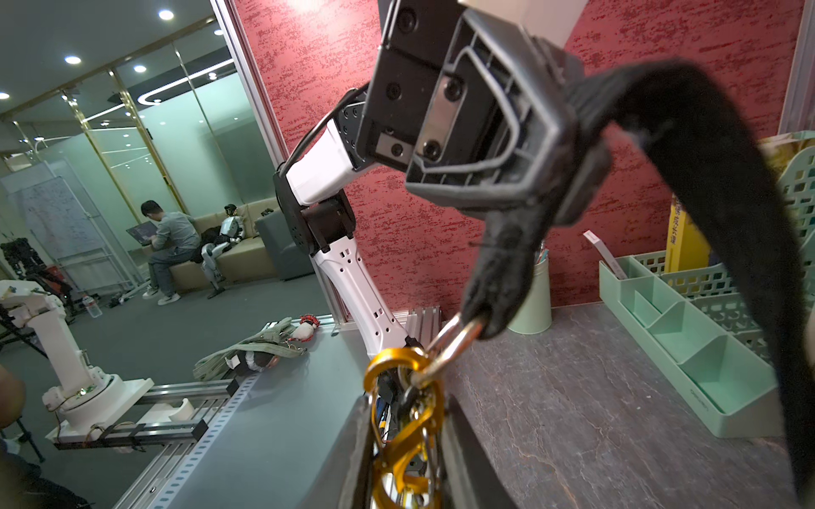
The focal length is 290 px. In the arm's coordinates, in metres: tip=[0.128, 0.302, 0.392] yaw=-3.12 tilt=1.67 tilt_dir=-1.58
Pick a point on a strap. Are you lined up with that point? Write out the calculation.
Strap: at (666, 103)
Where the gripper would land if it went straight down: (404, 412)
Gap right in the picture ≈ 0.067 m
Gap up in the picture ≈ -0.011 m (measured in the arm's xy plane; from this camera angle, the point appears above the landing spot)
Picture right, in the arm's axes = (cos(yaw), sin(yaw)) = (cos(-3.12), sin(-3.12)) = (-1.000, -0.022)
Picture up, in the arm's axes = (-sin(yaw), cos(yaw)) = (0.022, -1.000)
Move = gap right × picture right + gap up × picture up = 0.067 × (-1.000, -0.022) + (-0.011) × (0.022, -1.000) = (-0.067, 0.010) m
Target = tip + move = (0.128, 0.302) + (-0.067, 0.010) = (0.061, 0.312) m
Length of the move = √((-0.067)² + 0.010²) = 0.068 m
Lined up (within 0.02 m)? 0.068 ≥ 0.02, so no
